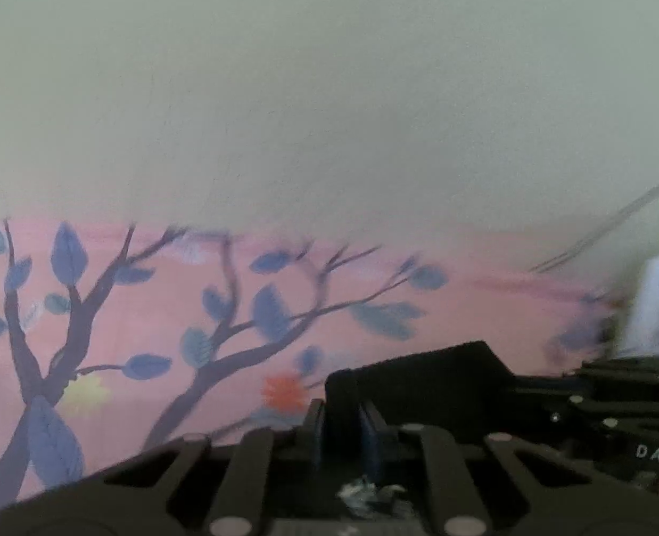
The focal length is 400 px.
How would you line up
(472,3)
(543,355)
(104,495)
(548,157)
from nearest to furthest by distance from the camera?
(104,495) < (472,3) < (548,157) < (543,355)

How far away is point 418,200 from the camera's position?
29.2cm

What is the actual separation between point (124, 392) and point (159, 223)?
0.12 m

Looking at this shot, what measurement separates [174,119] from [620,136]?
0.36 meters

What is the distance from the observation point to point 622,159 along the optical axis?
0.962 ft

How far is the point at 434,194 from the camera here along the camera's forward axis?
0.29 meters

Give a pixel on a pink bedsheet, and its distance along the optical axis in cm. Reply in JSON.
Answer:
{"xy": [136, 324], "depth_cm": 19.3}

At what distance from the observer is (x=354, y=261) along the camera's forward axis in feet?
0.98

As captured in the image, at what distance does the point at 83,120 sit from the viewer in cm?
18.7

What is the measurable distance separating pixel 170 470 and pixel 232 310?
0.16 metres

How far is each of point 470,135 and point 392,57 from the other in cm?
8.5

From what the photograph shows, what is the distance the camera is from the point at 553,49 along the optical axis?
0.21 meters

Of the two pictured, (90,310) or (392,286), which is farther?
(392,286)

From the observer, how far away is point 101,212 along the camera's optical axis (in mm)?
232

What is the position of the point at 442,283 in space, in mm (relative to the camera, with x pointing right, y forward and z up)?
(96, 329, -12)

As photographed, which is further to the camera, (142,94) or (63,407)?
(142,94)

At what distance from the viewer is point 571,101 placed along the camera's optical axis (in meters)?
0.24

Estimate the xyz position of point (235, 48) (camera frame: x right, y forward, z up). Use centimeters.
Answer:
(-5.0, 18.5, 11.9)
